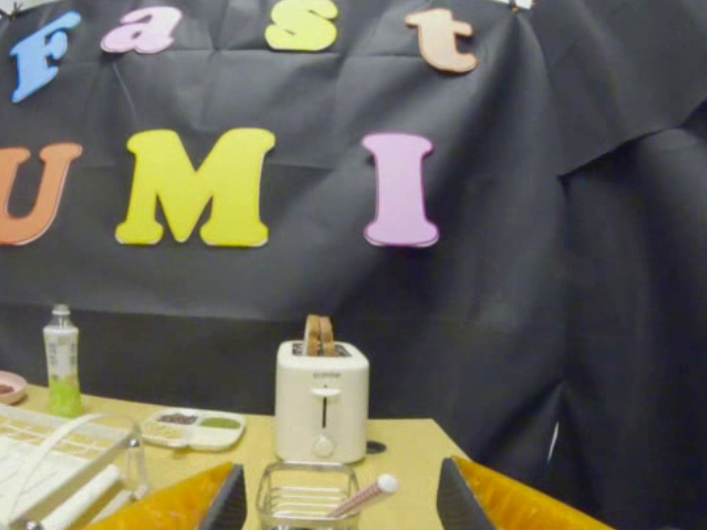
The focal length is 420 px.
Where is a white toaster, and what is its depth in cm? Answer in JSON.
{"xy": [318, 383], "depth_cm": 50.6}
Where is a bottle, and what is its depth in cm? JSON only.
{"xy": [62, 331], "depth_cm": 56.2}
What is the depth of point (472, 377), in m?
0.92
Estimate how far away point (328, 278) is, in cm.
88.1
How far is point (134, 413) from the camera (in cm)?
64.5
